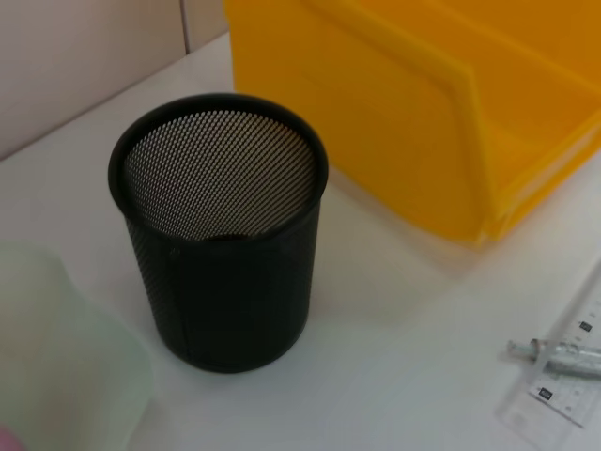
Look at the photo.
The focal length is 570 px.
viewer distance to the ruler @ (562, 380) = 10.8 inches.
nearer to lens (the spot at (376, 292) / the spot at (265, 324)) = The spot at (265, 324).
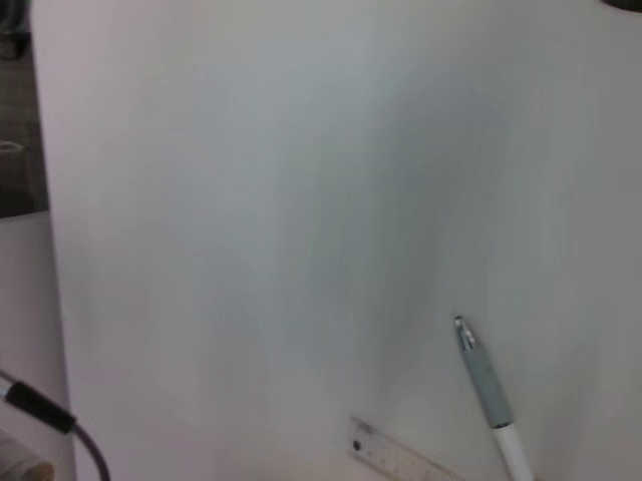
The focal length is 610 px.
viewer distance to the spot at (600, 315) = 10.5 inches.
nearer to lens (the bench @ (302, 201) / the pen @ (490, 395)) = The pen.
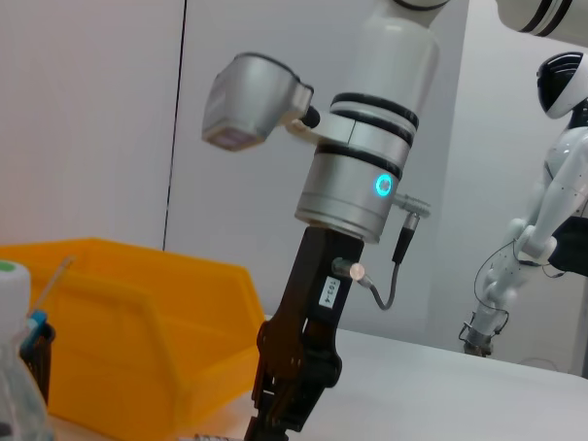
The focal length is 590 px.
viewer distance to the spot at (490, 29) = 99.4 inches.
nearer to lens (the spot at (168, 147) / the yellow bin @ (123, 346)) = The yellow bin @ (123, 346).
